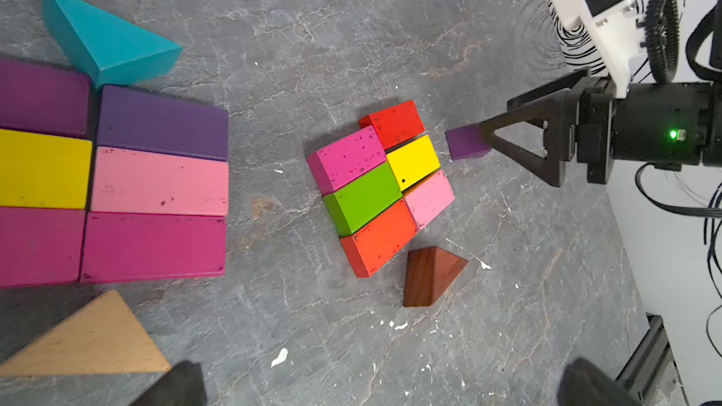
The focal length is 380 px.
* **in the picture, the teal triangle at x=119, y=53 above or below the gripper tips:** Above.
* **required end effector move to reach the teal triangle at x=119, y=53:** 12 centimetres left, 5 centimetres up, 12 centimetres forward.
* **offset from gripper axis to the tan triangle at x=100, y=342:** 11 centimetres left, 4 centimetres down.
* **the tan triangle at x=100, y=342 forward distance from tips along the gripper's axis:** 4 centimetres.
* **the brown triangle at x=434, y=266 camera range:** 28 centimetres.
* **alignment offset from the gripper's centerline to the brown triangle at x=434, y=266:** 4 centimetres right, 10 centimetres down.
